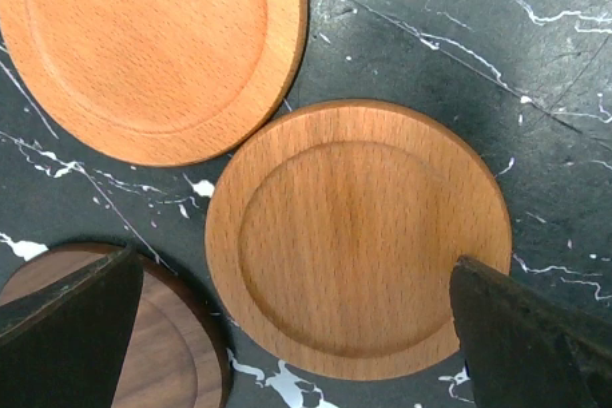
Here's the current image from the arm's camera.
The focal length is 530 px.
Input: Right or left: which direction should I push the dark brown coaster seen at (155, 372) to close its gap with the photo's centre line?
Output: right
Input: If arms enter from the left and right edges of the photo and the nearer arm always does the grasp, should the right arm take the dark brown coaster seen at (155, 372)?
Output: no
